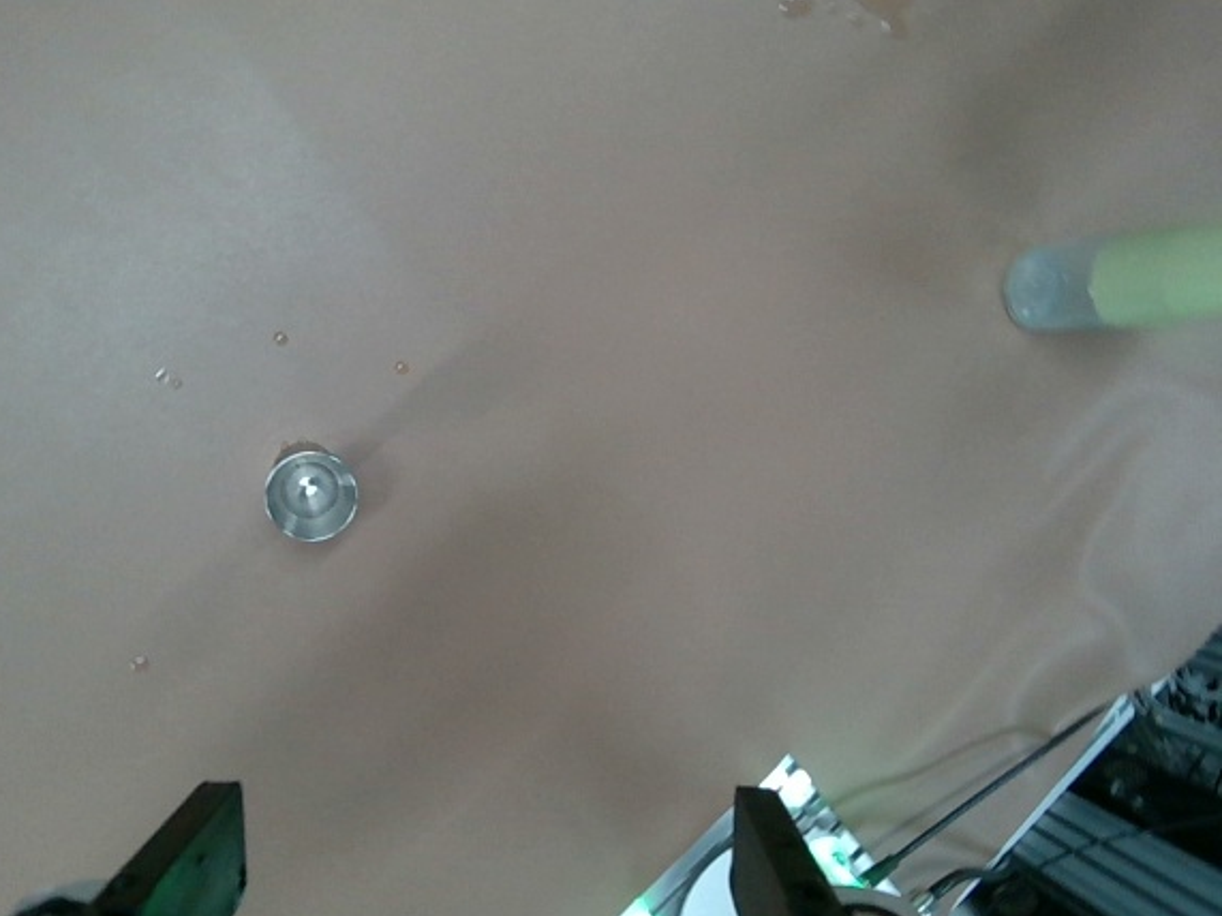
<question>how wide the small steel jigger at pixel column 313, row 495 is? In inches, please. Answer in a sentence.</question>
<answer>In reality, the small steel jigger at pixel column 313, row 495 is 1.9in wide.</answer>
